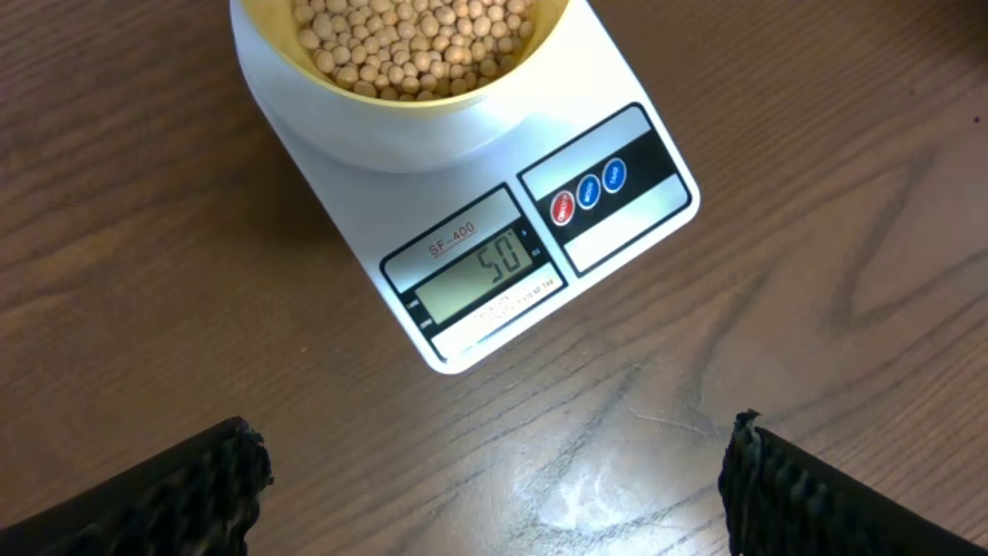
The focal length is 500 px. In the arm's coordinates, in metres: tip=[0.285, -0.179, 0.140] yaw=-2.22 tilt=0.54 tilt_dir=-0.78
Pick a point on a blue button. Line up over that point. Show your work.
Blue button: at (615, 170)
Spot straight below the gripper: (471, 372)
Offset right in the image ~ 0.063 m
Offset up in the image ~ 0.093 m
Image right, in the arm's axes = (cos(yaw), sin(yaw)) = (cos(-2.22), sin(-2.22)) = (-0.605, -0.797)
Image up, in the arm's axes = (-sin(yaw), cos(yaw)) = (0.797, -0.605)
Move = offset right * image right + offset up * image up = 0.063 * (-0.605, -0.797) + 0.093 * (0.797, -0.605) = (0.036, -0.106) m
New position = tip + move = (0.285, -0.179) + (0.036, -0.106) = (0.321, -0.285) m
Length of the move = sqrt(0.036**2 + (-0.106)**2) = 0.112 m
Lined up already (within 0.02 m)? 0.112 >= 0.02, so no
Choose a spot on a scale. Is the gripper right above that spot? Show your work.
Scale: at (485, 237)
Spot straight below the gripper: (471, 372)
Offset right in the image ~ 0.005 m
Offset up in the image ~ 0.061 m
Image right, in the arm's axes = (cos(yaw), sin(yaw)) = (cos(-2.22), sin(-2.22)) = (-0.605, -0.797)
Image up, in the arm's axes = (-sin(yaw), cos(yaw)) = (0.797, -0.605)
Move = offset right * image right + offset up * image up = 0.005 * (-0.605, -0.797) + 0.061 * (0.797, -0.605) = (0.046, -0.041) m
New position = tip + move = (0.285, -0.179) + (0.046, -0.041) = (0.331, -0.220) m
Length of the move = sqrt(0.046**2 + (-0.041)**2) = 0.062 m
Lined up (within 0.02 m)? 0.062 >= 0.02, so no
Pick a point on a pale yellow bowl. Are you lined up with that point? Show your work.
Pale yellow bowl: at (272, 22)
Spot straight below the gripper: (471, 372)
Offset right in the image ~ -0.070 m
Offset up in the image ~ 0.124 m
Image right, in the arm's axes = (cos(yaw), sin(yaw)) = (cos(-2.22), sin(-2.22)) = (-0.605, -0.797)
Image up, in the arm's axes = (-sin(yaw), cos(yaw)) = (0.797, -0.605)
Move = offset right * image right + offset up * image up = -0.070 * (-0.605, -0.797) + 0.124 * (0.797, -0.605) = (0.141, -0.019) m
New position = tip + move = (0.285, -0.179) + (0.141, -0.019) = (0.426, -0.198) m
Length of the move = sqrt(0.141**2 + (-0.019)**2) = 0.142 m
Lined up (within 0.02 m)? 0.142 >= 0.02, so no
